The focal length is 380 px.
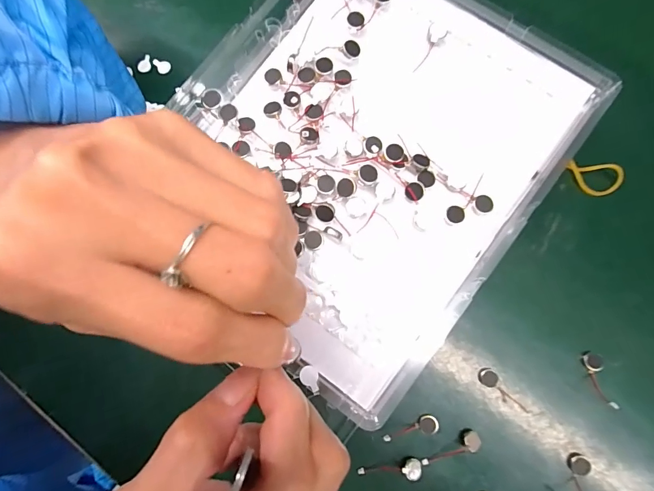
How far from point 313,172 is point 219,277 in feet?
0.384

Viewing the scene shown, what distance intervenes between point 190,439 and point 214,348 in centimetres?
3.2

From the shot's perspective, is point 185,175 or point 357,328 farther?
point 357,328

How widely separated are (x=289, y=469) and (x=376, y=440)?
13.0 cm

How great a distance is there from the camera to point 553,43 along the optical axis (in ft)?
0.655

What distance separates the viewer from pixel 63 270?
7.7 cm

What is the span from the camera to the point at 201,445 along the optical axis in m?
0.100

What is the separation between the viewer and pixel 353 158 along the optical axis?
0.629ft

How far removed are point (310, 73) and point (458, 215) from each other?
0.108 metres

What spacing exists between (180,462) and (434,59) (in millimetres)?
223

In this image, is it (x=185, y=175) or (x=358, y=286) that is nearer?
(x=185, y=175)

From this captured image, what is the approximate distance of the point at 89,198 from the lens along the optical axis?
78 millimetres

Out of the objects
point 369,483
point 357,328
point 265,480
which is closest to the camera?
point 265,480

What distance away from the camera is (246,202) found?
9.6 cm

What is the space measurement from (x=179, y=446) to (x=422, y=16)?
9.22 inches

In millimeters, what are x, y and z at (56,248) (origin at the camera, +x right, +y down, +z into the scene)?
(-55, 1, 77)

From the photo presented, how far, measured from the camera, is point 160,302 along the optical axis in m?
0.083

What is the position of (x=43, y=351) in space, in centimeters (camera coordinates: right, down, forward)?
(-19.3, 7.2, 25.8)

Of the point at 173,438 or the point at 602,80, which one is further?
the point at 602,80

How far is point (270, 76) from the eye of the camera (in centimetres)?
20.2

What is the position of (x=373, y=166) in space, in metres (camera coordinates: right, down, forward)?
(0.023, -0.039, 0.188)

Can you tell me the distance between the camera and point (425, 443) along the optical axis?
21.0cm

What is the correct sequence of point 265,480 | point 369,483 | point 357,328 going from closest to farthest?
point 265,480
point 357,328
point 369,483
